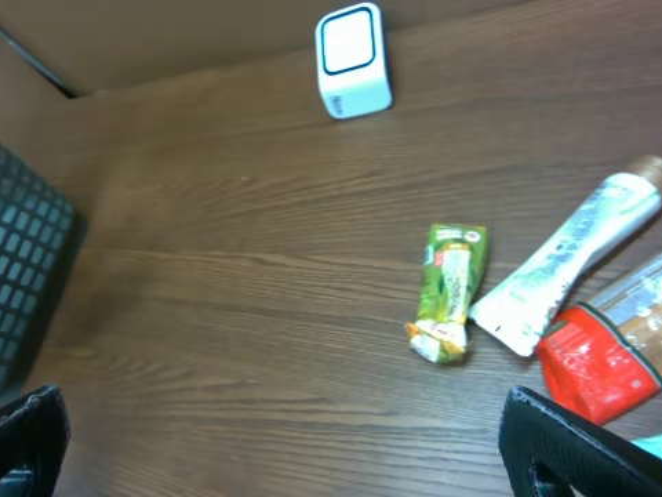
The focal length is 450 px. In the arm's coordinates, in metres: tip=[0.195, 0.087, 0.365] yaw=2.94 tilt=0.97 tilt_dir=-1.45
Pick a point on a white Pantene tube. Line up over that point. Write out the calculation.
White Pantene tube: pixel (513, 311)
Spot straight below the gripper: (457, 461)
Offset right in the picture ≈ 0.070 m
Offset up in the picture ≈ 0.121 m
Picture right, in the arm's axes = (cos(yaw), sin(yaw)) = (cos(2.94), sin(2.94)) = (-0.980, 0.200)
Picture up, in the arm's axes = (-sin(yaw), cos(yaw)) = (-0.200, -0.980)
Move = offset right · picture right + offset up · picture up = 0.070 · (-0.980, 0.200) + 0.121 · (-0.200, -0.980) = (-0.093, -0.105) m
Goal = tip + move = (0.195, 0.087) + (-0.093, -0.105) = (0.102, -0.018) m
Distance to move = √((-0.093)² + (-0.105)²) = 0.140 m
Lined up before the move (within 0.02 m)? 0.140 ≥ 0.02, so no
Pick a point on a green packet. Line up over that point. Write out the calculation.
Green packet: pixel (455, 261)
Spot straight below the gripper: (457, 461)
Offset right in the picture ≈ 0.030 m
Offset up in the picture ≈ 0.173 m
Picture right, in the arm's axes = (cos(yaw), sin(yaw)) = (cos(2.94), sin(2.94)) = (-0.980, 0.200)
Picture up, in the arm's axes = (-sin(yaw), cos(yaw)) = (-0.200, -0.980)
Move = offset right · picture right + offset up · picture up = 0.030 · (-0.980, 0.200) + 0.173 · (-0.200, -0.980) = (-0.064, -0.164) m
Goal = tip + move = (0.195, 0.087) + (-0.064, -0.164) = (0.131, -0.077) m
Distance to move = √((-0.064)² + (-0.164)²) = 0.176 m
Lined up before the move (within 0.02 m)? 0.176 ≥ 0.02, so no
